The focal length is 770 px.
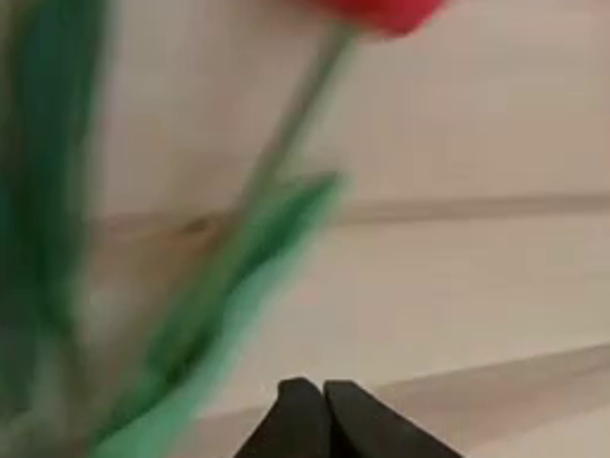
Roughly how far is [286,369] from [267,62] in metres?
0.074

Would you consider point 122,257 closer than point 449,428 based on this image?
Yes

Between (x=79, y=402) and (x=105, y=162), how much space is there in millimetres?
52

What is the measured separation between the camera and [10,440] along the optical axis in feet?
0.505

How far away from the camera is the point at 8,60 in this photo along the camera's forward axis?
132 mm

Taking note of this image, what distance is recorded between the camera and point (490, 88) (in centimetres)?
18.7

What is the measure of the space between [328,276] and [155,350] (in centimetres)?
4.5

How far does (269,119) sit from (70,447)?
0.270ft

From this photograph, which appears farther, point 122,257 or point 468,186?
point 468,186

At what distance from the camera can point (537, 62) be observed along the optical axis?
19.2 centimetres

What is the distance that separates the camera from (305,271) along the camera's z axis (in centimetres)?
17.9

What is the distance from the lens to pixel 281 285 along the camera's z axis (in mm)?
177

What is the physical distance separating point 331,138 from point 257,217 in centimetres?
2.4

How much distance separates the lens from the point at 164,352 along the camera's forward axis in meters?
0.164

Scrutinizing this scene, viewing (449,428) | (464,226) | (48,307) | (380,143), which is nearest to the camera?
(48,307)

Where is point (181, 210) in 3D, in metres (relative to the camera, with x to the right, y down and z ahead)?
(-0.025, -0.004, 0.156)

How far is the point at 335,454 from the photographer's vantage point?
3.21 inches

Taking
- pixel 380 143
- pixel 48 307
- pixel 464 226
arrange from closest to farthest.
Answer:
pixel 48 307 < pixel 380 143 < pixel 464 226

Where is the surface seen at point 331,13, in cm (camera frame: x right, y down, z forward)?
(0.5, -4.4, 16.1)

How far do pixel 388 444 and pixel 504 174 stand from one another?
0.131 metres

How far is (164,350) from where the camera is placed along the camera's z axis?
16.4 centimetres

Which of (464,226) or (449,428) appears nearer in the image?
(464,226)

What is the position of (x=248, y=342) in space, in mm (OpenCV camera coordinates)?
(-13, 27, 177)
